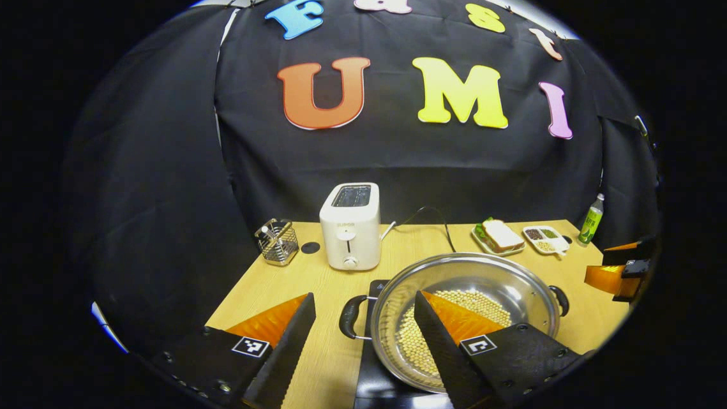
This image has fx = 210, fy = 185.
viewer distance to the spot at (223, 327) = 25.8 cm
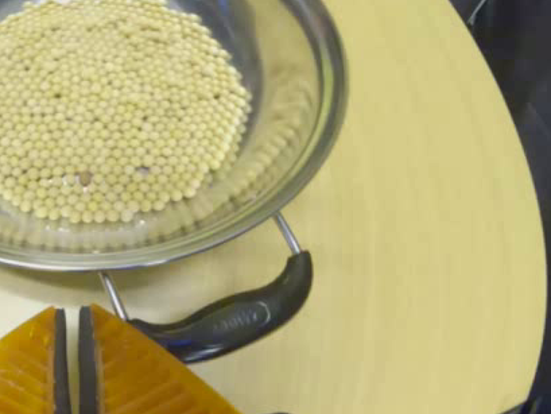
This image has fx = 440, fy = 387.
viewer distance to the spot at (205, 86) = 25.3 cm
